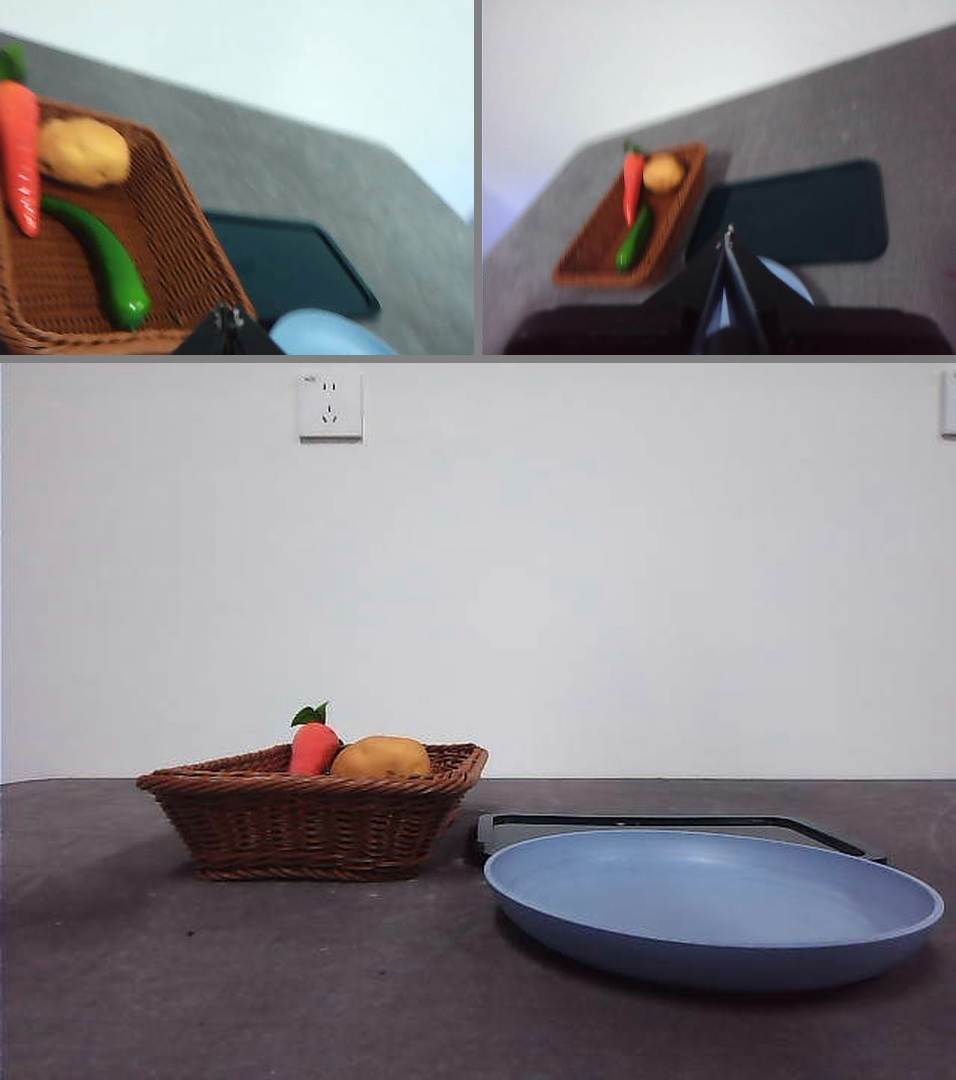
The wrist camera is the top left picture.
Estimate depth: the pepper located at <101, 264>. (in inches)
15.8 inches

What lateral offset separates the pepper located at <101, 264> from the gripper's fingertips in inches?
left by 3.9 inches

